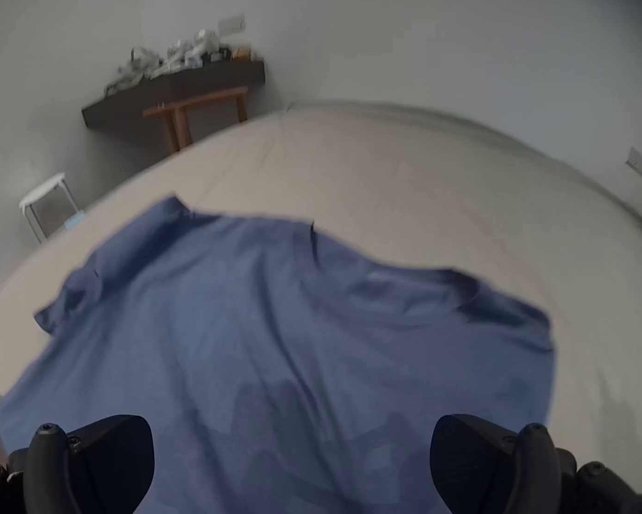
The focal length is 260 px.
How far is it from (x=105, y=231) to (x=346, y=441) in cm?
43.6

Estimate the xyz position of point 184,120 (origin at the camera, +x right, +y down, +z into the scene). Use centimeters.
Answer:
(-46.7, -50.6, 78.3)

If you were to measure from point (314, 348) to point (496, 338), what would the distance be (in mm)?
163

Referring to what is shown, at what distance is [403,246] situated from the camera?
0.291 metres

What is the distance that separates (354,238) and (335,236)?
0.069 ft

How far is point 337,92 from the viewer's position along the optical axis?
3.834ft

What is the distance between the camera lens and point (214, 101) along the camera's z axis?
0.811 meters

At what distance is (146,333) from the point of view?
7.33 inches

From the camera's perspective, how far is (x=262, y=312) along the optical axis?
210 millimetres

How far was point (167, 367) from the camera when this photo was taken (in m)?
0.166

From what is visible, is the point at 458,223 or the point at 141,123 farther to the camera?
the point at 141,123

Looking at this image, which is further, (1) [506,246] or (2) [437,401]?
(1) [506,246]

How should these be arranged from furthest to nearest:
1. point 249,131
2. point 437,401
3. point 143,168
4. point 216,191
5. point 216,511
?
point 143,168 → point 249,131 → point 216,191 → point 437,401 → point 216,511

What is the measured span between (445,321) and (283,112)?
1.004 meters

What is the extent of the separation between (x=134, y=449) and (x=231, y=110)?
5.180ft

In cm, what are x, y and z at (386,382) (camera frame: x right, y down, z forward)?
(4.8, 8.7, 16.9)

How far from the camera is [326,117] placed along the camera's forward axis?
84.9 cm

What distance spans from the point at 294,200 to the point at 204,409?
288 millimetres

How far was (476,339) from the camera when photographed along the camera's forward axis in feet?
0.643

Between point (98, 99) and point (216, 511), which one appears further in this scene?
point (98, 99)

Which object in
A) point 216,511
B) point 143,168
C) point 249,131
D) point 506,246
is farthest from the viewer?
point 143,168

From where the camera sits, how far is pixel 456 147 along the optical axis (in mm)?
667

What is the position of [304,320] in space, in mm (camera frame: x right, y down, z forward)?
(-13, 52, 209)
